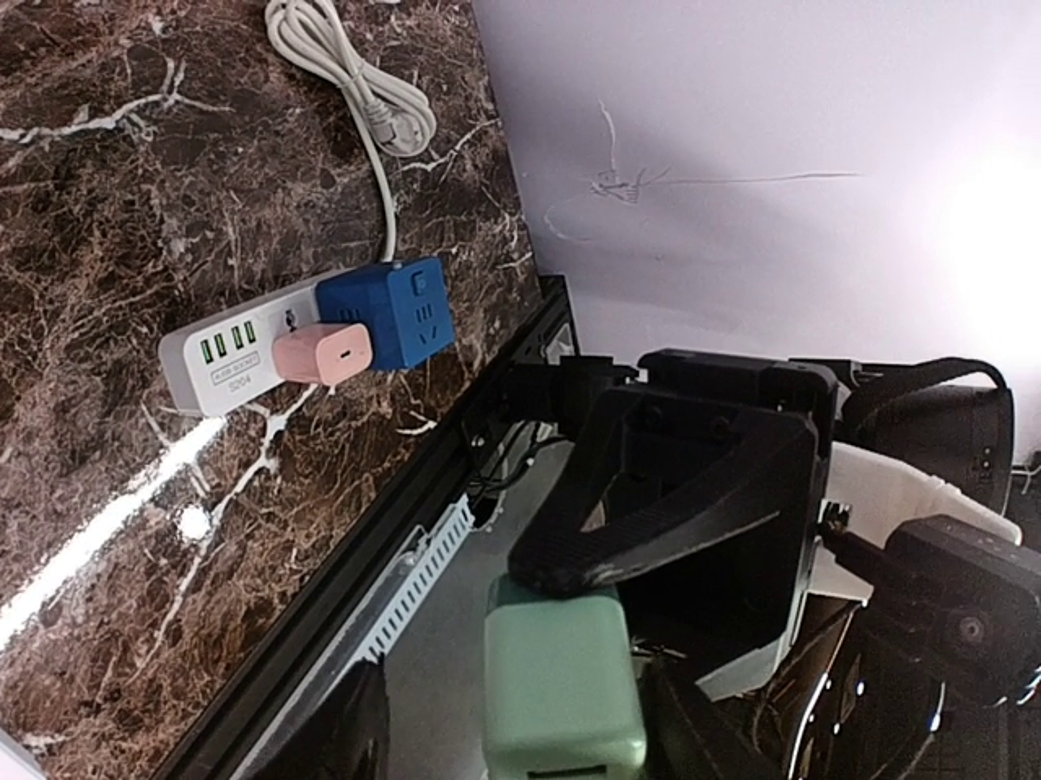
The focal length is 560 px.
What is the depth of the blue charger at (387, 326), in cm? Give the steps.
Physical size ~ 6.2 cm
Endpoints: (376, 266), (395, 370)
Size in the image = sqrt((395 - 376)**2 + (370 - 266)**2) = 106 px
Depth = focal length * physical size / size in the image = 560 * 6.2 / 106 = 32.8 cm
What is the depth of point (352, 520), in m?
0.42
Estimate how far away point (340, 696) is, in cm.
7.6
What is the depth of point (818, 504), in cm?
14.8
